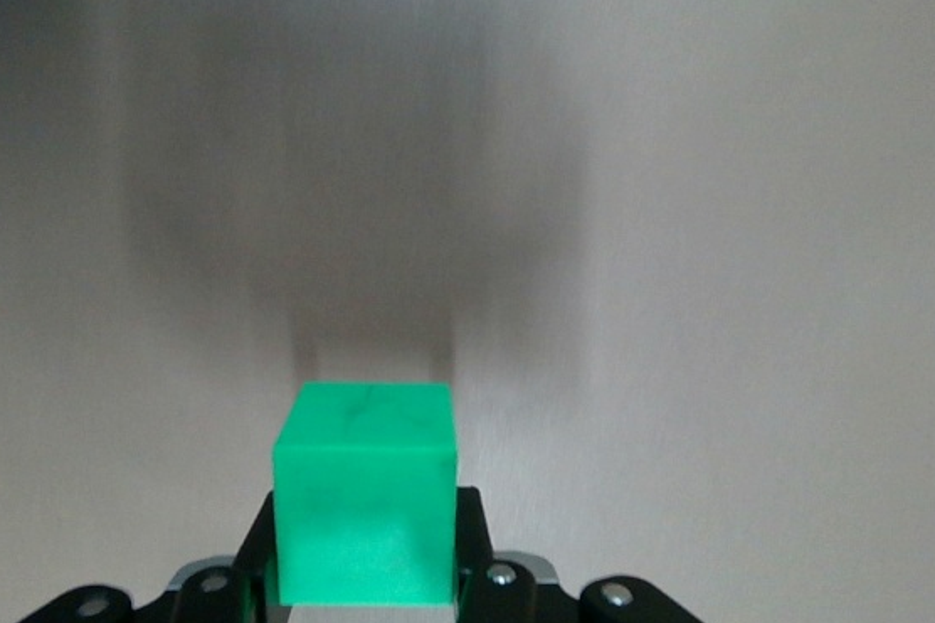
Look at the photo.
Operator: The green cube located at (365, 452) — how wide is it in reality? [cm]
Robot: 3.4 cm.
